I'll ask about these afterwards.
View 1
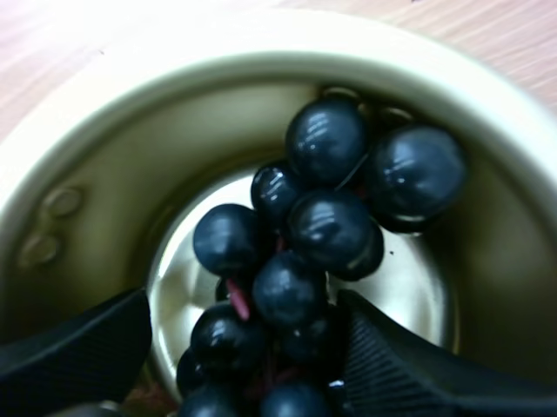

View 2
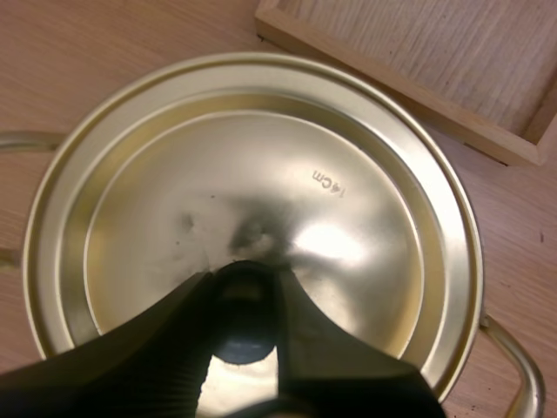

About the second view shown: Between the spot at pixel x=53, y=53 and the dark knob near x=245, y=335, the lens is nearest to the dark knob near x=245, y=335.
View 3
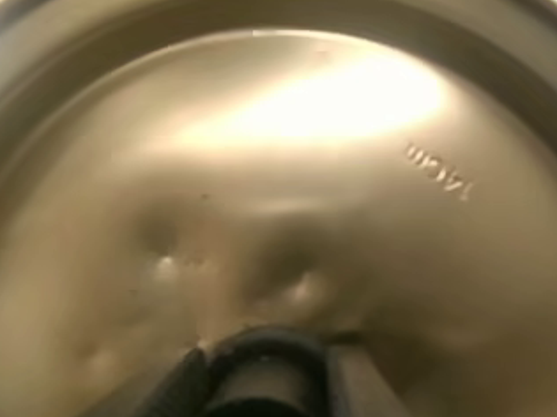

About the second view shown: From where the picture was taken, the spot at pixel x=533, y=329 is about 20.8 cm away.
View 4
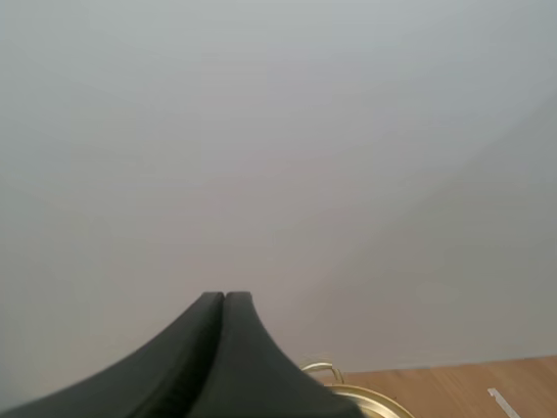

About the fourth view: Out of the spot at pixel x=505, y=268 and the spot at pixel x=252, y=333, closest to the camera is the spot at pixel x=252, y=333.
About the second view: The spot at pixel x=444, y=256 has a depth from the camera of 12.8 cm.
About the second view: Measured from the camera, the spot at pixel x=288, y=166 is 13.2 cm away.
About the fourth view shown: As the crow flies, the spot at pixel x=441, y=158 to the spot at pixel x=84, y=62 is 44.7 cm.
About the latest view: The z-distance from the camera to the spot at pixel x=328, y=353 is 57.1 cm.
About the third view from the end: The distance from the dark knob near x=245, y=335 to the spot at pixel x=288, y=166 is 6.4 cm.
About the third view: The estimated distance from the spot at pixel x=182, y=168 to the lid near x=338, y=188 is 3.1 cm.
